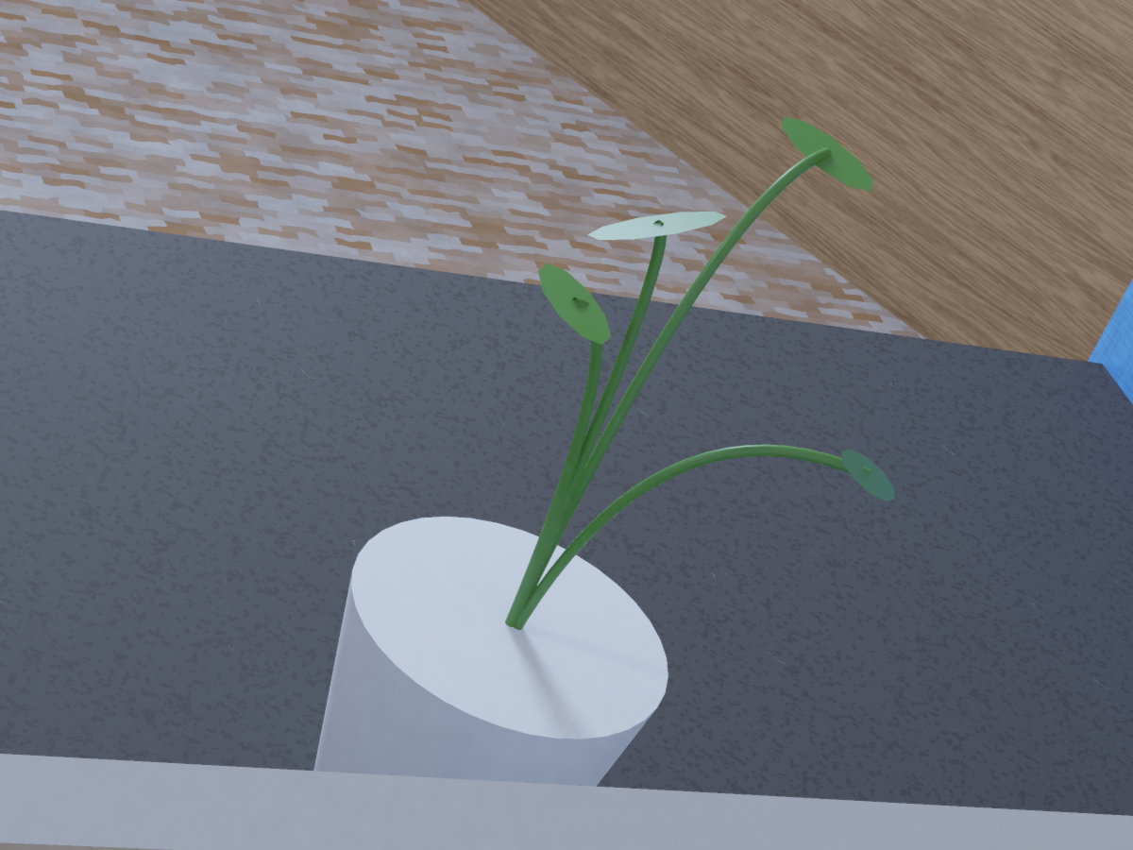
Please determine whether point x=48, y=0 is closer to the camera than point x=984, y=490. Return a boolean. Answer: False
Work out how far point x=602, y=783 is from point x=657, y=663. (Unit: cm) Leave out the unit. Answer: 13
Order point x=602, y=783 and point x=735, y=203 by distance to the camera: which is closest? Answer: point x=602, y=783
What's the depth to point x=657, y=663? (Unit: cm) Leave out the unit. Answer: 108
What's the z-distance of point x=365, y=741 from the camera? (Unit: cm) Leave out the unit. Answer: 105
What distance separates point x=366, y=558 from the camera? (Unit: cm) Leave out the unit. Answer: 107
